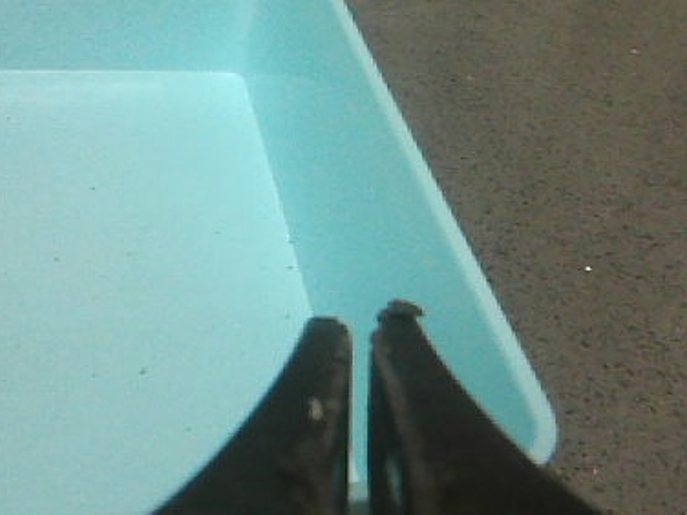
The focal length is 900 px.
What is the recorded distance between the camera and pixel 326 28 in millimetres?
308

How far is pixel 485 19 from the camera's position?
54.4 centimetres

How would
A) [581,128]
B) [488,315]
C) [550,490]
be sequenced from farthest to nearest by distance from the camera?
[581,128] > [488,315] > [550,490]

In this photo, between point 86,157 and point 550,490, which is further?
point 86,157

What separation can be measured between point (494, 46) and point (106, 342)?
31.0 cm

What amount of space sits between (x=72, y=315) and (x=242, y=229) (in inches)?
2.94

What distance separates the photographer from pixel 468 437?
0.270ft

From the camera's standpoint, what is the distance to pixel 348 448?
0.09m

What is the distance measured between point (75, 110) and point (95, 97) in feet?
0.04

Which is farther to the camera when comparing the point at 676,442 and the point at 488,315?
the point at 676,442

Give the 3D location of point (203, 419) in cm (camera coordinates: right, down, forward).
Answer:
(-4.4, 5.0, 29.2)

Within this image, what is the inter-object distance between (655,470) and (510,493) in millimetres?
259

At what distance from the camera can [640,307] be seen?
1.209 feet

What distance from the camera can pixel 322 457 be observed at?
79 millimetres

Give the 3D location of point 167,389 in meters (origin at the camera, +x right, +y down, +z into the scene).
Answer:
(-0.057, 0.042, 0.297)

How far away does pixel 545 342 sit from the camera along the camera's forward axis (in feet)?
1.13

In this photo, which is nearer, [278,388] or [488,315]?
[278,388]

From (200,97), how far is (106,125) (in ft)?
0.15

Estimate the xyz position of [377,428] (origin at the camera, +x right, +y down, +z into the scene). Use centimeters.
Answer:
(0.4, 1.8, 9.8)

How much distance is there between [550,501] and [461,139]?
0.38 metres

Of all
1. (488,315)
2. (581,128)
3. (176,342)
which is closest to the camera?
(488,315)

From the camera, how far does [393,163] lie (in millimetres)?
250

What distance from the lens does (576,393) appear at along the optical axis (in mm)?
329
